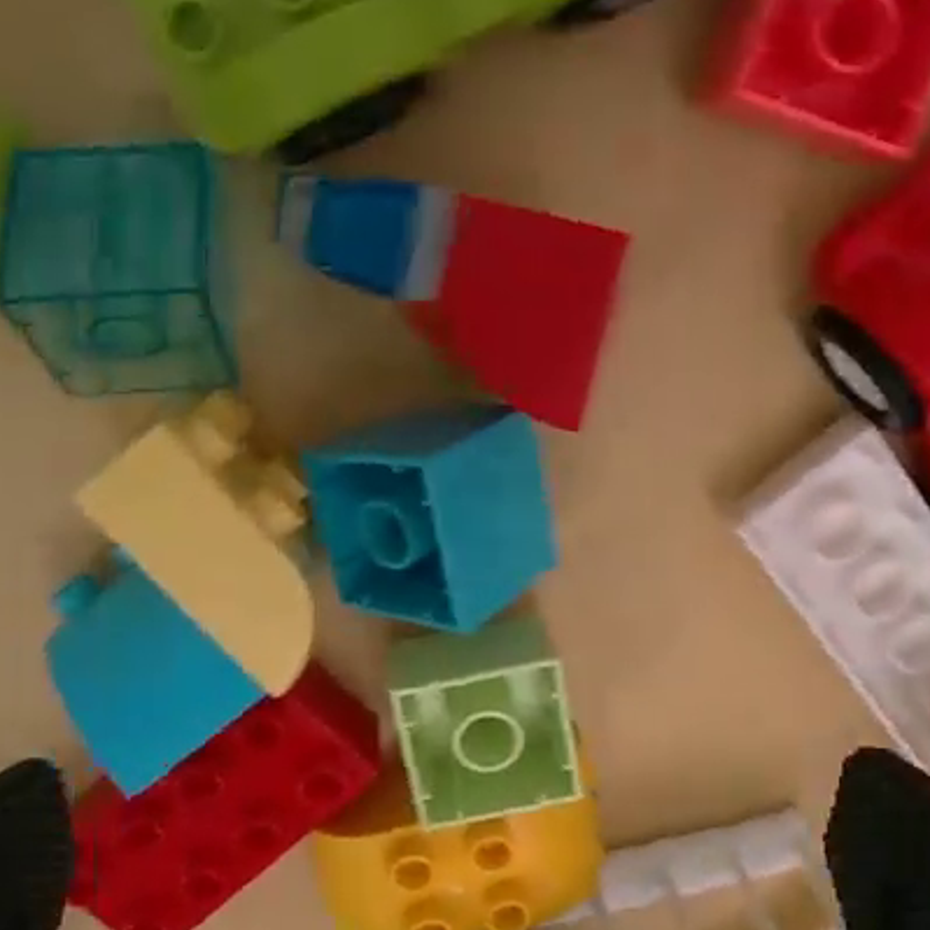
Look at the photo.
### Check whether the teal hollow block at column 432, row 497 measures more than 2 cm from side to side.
Yes

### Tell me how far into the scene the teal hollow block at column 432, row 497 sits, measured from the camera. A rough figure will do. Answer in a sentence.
The distance between the lens and the teal hollow block at column 432, row 497 is 15 cm.

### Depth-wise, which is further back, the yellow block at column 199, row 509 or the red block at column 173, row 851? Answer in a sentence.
Of the yellow block at column 199, row 509 and the red block at column 173, row 851, the one with the larger depth is the red block.

